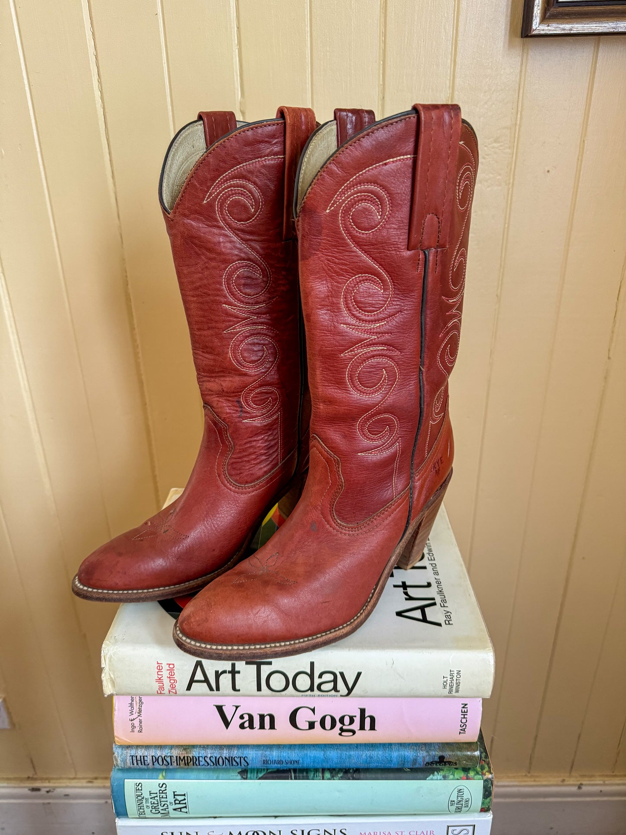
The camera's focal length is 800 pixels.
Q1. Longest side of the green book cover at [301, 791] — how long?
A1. about 27.4 cm

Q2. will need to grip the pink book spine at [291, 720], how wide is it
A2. about 3.3 cm

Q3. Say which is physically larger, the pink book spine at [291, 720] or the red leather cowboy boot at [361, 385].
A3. the red leather cowboy boot

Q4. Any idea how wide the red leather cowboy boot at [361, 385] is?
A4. about 9.7 cm

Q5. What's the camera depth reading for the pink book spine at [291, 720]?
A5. about 58.1 cm

